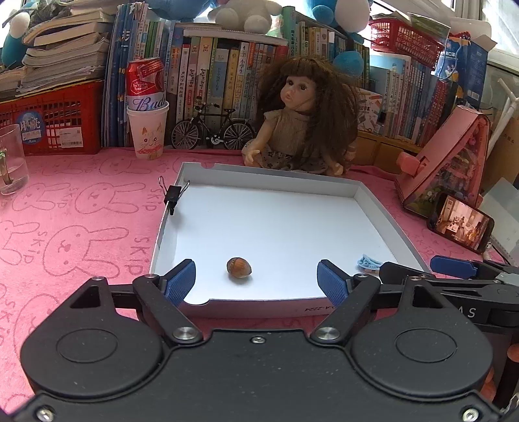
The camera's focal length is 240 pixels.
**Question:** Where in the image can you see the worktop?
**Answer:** (81,208)

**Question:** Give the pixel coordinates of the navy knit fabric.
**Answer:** No navy knit fabric in this image

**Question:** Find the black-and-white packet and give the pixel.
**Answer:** Not in this picture

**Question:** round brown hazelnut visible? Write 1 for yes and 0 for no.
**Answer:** 1

